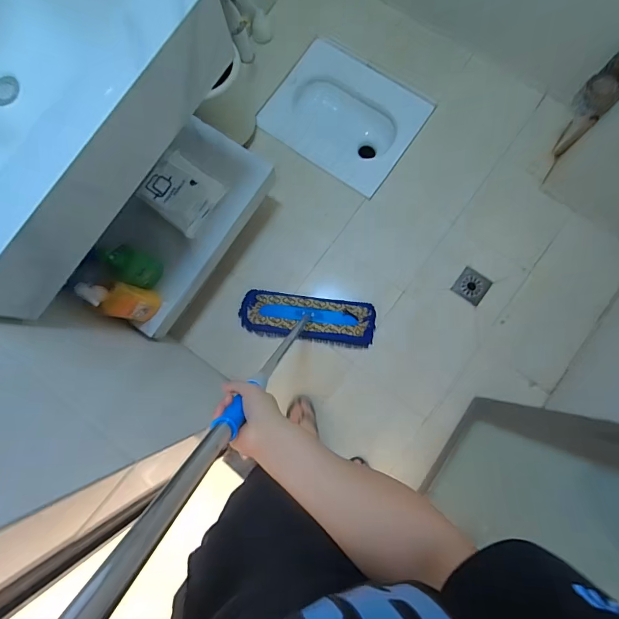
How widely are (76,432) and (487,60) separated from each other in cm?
178.7

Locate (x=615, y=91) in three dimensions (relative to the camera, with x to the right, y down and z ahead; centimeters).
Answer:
(88.7, -63.1, 112.7)

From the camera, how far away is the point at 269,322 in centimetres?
137.2

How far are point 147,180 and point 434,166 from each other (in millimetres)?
1062

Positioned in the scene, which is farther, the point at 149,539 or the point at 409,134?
the point at 409,134

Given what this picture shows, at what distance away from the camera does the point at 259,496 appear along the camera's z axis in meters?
0.630

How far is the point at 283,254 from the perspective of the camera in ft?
4.628

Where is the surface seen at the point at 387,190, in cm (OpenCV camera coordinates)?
(29.5, -45.3, 147.3)

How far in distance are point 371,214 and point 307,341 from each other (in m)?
0.515

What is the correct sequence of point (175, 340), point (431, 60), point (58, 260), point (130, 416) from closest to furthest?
1. point (58, 260)
2. point (130, 416)
3. point (175, 340)
4. point (431, 60)

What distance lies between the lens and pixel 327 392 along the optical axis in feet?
4.451

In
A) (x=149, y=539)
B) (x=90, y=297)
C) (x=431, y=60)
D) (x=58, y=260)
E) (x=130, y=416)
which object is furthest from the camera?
(x=431, y=60)

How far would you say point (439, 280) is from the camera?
1.367m

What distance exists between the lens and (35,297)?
65.7cm

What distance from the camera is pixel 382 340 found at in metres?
1.359

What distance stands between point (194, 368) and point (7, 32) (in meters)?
0.919

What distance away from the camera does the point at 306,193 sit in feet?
4.706

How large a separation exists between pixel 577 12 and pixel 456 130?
462mm

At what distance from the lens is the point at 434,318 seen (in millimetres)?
1351

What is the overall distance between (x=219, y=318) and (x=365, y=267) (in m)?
0.548

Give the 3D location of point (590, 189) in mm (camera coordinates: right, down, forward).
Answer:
(1013, -432, 1400)

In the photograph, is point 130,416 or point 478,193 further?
point 478,193

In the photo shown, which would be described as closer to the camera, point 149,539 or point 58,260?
point 149,539
